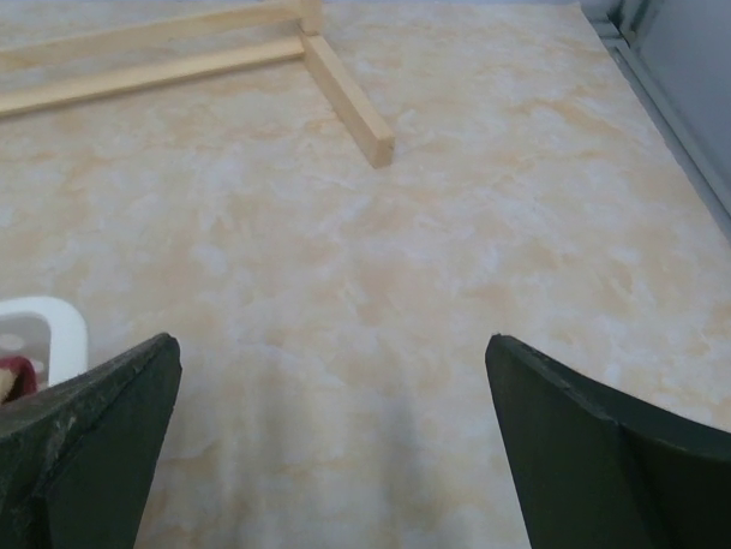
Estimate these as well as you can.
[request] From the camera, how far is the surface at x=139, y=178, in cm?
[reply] ~31.1 cm.
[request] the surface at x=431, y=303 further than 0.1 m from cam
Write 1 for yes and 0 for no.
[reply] 1
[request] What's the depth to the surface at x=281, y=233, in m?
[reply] ~0.289 m.
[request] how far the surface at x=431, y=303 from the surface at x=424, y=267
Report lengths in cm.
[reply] ~2.3 cm.
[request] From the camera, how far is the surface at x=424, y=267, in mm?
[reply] ~280 mm.
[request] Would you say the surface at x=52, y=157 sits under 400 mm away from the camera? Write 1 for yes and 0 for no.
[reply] 1
